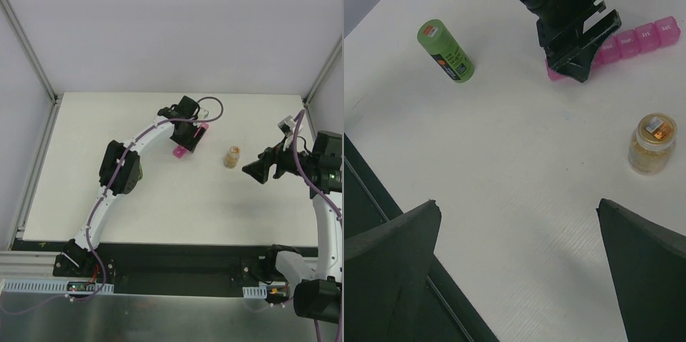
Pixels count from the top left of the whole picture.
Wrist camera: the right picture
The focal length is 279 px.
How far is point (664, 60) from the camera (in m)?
0.416
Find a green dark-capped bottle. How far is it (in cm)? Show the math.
Position in the image: (444, 51)
Opposite edges: (434, 60), (457, 43)
Apparent size = sqrt((457 - 434)**2 + (60 - 43)**2) = 29 px
Real size ~ 4.8 cm
Depth = focal length * real size / apparent size = 279 * 4.8 / 29 = 46.2 cm
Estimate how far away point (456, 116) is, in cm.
50.5
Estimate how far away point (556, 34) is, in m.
0.346
